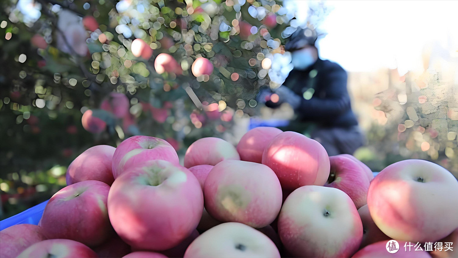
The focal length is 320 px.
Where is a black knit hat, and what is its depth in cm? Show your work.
Location: (301, 39)
Edge pixels: (285, 47), (316, 32)
Apparent span = sqrt((316 - 285)^2 + (47 - 32)^2) = 34 px
Real span ≈ 24.2 cm
Distance = focal length * real span / apparent span = 320 * 24.2 / 34 = 227.8 cm
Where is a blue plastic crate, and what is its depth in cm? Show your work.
Location: (267, 122)
Edge pixels: (249, 123), (289, 122)
Apparent span = sqrt((289 - 249)^2 + (123 - 122)^2) = 40 px
Real span ≈ 29.3 cm
Distance = focal length * real span / apparent span = 320 * 29.3 / 40 = 234.4 cm
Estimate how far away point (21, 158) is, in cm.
171.4
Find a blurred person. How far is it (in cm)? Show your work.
Location: (317, 96)
Edge pixels: (290, 37), (347, 153)
Apparent span = sqrt((347 - 290)^2 + (153 - 37)^2) = 129 px
Real span ≈ 92.8 cm
Distance = focal length * real span / apparent span = 320 * 92.8 / 129 = 230.2 cm
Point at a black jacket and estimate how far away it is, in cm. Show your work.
Location: (322, 95)
Edge pixels: (304, 70), (345, 126)
Apparent span = sqrt((345 - 304)^2 + (126 - 70)^2) = 69 px
Real span ≈ 49.8 cm
Distance = focal length * real span / apparent span = 320 * 49.8 / 69 = 231.0 cm
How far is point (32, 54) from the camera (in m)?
1.575
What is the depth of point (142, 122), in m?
1.639
